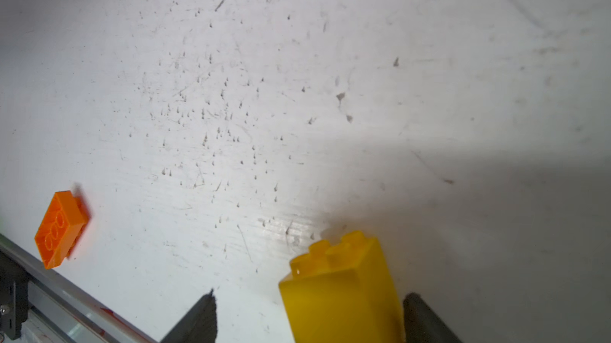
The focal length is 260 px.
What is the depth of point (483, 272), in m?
0.09
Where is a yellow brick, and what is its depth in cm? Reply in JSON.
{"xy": [341, 312], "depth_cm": 8.2}
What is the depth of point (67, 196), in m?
0.21
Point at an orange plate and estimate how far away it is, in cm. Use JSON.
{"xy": [61, 228], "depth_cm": 20.5}
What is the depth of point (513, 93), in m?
0.09
